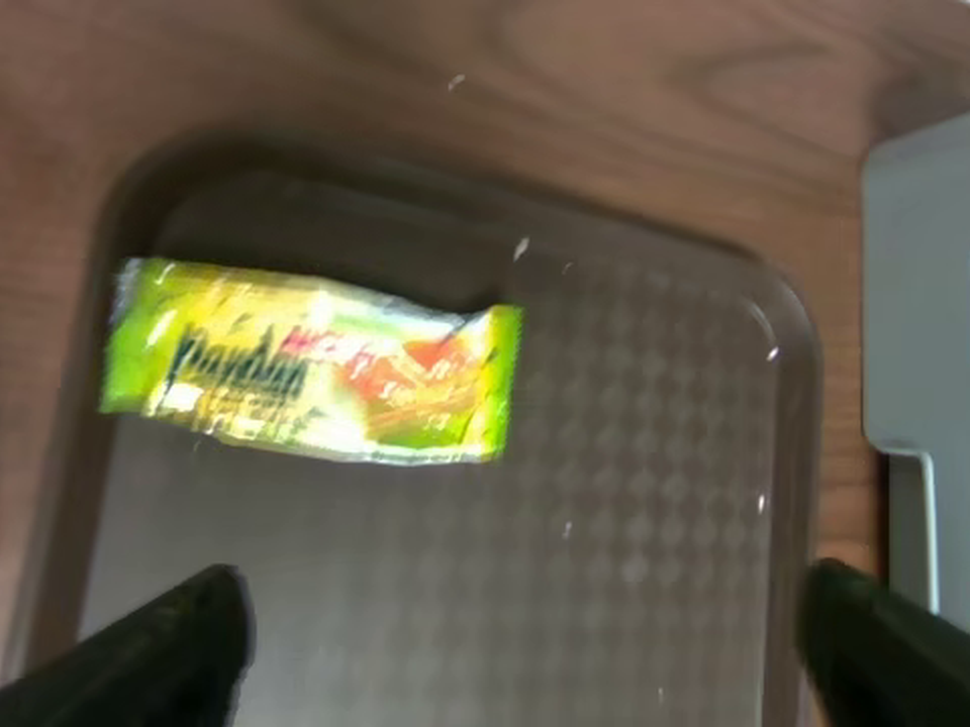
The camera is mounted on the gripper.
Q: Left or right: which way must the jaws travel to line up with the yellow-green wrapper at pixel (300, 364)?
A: Left.
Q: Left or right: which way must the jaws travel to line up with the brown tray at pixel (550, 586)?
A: Right.
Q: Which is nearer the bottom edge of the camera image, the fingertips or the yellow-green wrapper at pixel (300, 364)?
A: The fingertips.
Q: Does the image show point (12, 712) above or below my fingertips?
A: Below.
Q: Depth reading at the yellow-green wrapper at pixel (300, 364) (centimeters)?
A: 22.0 cm.
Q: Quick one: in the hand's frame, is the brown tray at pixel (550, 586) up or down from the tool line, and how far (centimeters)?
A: Down 12.4 cm.
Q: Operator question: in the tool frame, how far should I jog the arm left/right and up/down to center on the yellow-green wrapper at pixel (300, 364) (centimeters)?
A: Left 7.3 cm; down 2.5 cm.
